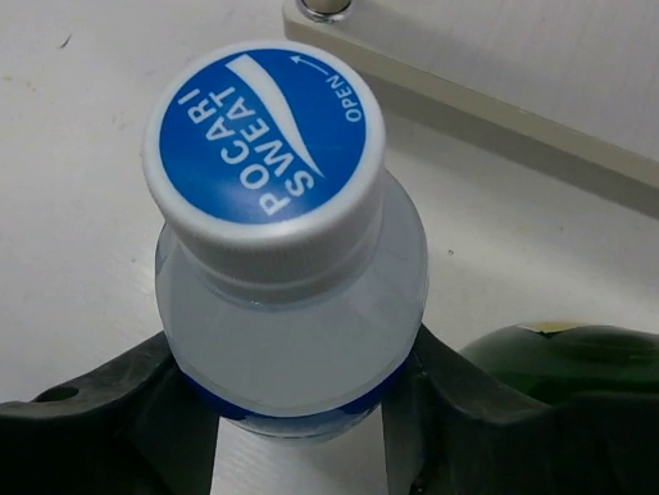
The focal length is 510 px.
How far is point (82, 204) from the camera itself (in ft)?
0.91

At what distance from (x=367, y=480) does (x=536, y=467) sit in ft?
0.68

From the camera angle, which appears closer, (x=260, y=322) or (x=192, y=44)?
(x=260, y=322)

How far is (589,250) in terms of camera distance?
0.27 metres

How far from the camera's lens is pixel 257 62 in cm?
7.4

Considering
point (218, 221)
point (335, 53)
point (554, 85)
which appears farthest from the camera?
point (335, 53)

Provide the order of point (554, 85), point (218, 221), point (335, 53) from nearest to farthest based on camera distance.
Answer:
point (218, 221)
point (554, 85)
point (335, 53)

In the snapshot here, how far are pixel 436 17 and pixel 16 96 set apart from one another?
25.1 centimetres

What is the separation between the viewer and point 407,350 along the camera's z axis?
96mm

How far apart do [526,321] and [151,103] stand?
9.73 inches

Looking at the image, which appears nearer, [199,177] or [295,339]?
[199,177]

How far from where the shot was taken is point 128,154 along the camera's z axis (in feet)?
0.95

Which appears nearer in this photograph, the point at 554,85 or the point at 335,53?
the point at 554,85

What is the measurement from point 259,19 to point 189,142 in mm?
292

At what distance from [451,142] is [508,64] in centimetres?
6.5

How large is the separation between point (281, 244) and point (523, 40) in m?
0.23

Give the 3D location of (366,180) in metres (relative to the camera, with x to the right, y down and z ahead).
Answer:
(0.005, -0.009, 0.066)

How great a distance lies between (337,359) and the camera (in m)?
0.09

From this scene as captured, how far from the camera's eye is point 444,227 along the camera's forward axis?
277mm

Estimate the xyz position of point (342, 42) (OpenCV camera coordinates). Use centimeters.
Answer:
(0.7, -10.0, 24.5)

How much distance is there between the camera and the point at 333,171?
6.6cm

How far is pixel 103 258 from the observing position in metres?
0.27

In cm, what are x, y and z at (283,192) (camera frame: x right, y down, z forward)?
(-0.6, -0.7, 6.5)
